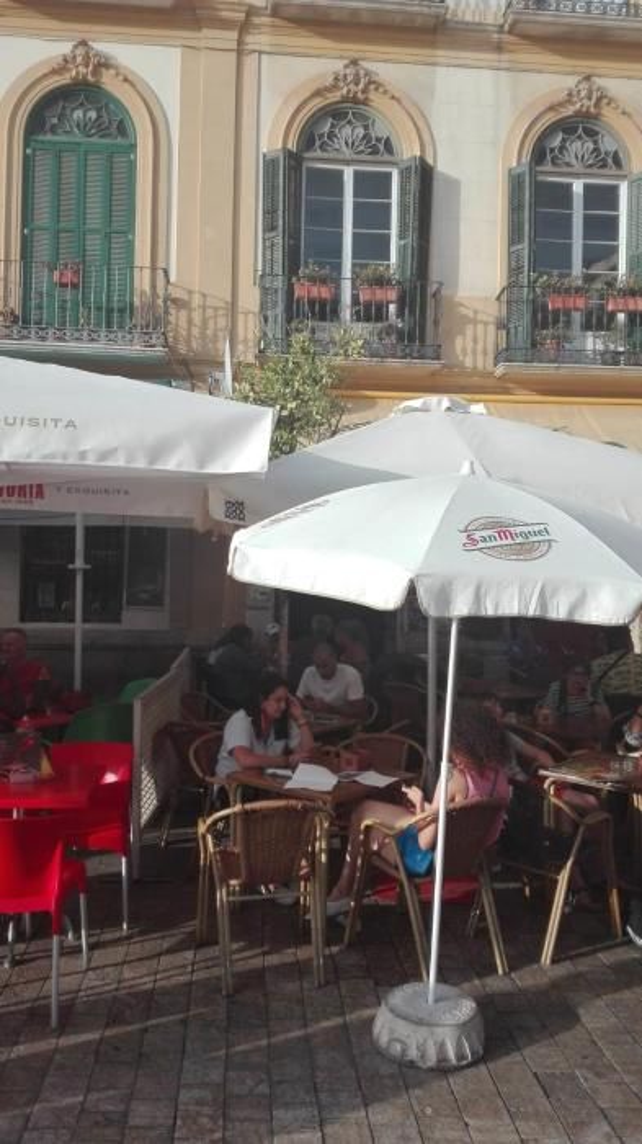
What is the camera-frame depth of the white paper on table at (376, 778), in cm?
560.5
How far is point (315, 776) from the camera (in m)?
5.371
